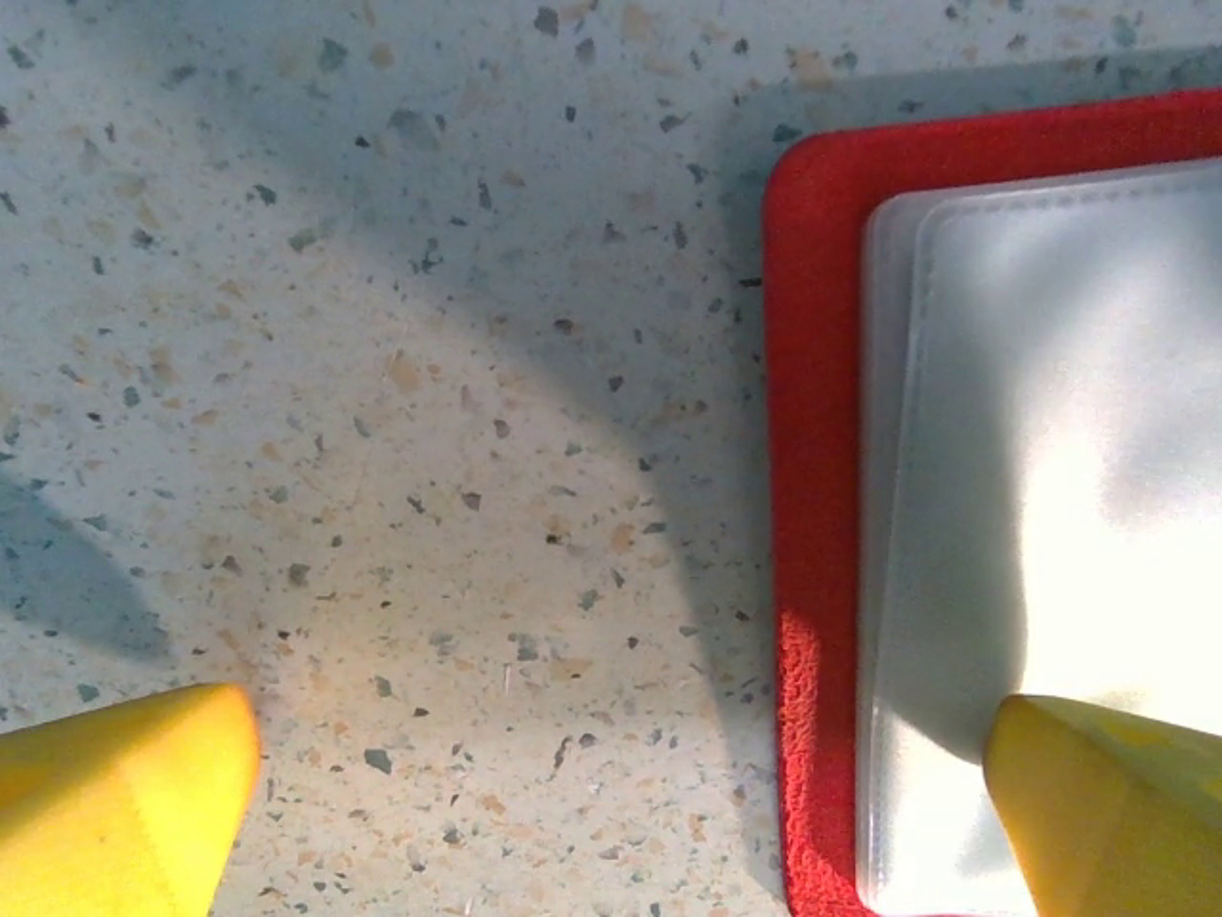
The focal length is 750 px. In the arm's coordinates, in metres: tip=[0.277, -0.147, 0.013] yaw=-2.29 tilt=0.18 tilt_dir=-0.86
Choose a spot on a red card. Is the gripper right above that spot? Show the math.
Red card: pixel (829, 182)
Where the gripper would land: (620, 708)
Offset right in the picture ~ 0.021 m
Offset up in the picture ~ 0.065 m
Picture right, in the arm's axes = (cos(yaw), sin(yaw)) = (cos(-2.29), sin(-2.29)) = (-0.659, -0.752)
Picture up, in the arm's axes = (-sin(yaw), cos(yaw)) = (0.752, -0.659)
Move = offset right * picture right + offset up * picture up = 0.021 * (-0.659, -0.752) + 0.065 * (0.752, -0.659) = (0.035, -0.059) m
Goal = tip + move = (0.277, -0.147) + (0.035, -0.059) = (0.312, -0.206) m
Length of the move = sqrt(0.035**2 + (-0.059)**2) = 0.069 m
Lined up (within 0.02 m)? 0.069 >= 0.02, so no
